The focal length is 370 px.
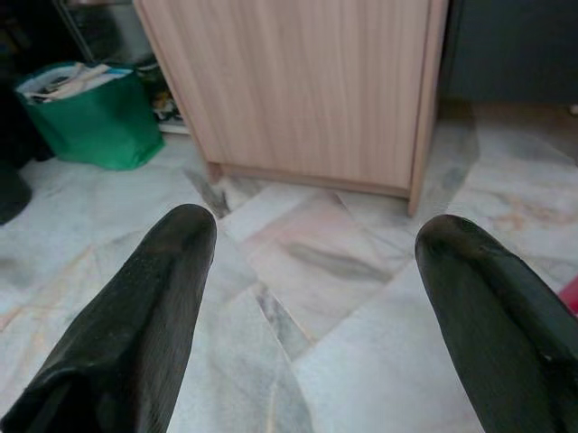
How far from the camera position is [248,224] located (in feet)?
3.14

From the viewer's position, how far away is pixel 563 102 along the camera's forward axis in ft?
2.42

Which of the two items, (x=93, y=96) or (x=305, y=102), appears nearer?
(x=305, y=102)

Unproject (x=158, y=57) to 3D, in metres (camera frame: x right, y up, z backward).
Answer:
(-0.296, 0.356, -0.812)

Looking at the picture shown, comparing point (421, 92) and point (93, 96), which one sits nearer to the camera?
point (421, 92)

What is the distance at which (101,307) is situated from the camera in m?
0.06

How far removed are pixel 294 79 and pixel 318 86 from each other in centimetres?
5.0

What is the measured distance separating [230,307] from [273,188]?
0.38 metres

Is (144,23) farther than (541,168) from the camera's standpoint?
No

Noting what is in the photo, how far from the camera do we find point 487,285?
0.07m

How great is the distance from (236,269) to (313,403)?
0.35m

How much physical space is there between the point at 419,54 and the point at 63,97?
985mm

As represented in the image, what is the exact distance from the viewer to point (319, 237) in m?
0.89

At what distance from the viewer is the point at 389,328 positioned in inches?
27.94

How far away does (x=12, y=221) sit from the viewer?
112.2 centimetres

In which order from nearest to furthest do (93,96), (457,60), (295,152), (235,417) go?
(235,417) < (457,60) < (295,152) < (93,96)

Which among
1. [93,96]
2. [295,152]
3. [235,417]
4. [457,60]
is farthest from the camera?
[93,96]

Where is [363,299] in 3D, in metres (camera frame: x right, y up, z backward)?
(0.151, -0.173, -0.762)

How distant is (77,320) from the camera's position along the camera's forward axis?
0.196ft

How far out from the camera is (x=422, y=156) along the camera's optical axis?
30.04 inches

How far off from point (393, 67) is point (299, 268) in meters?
0.46

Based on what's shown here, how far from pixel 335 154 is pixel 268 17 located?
1.049 feet

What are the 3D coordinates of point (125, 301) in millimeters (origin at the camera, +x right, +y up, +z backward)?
(-28, -14, -61)
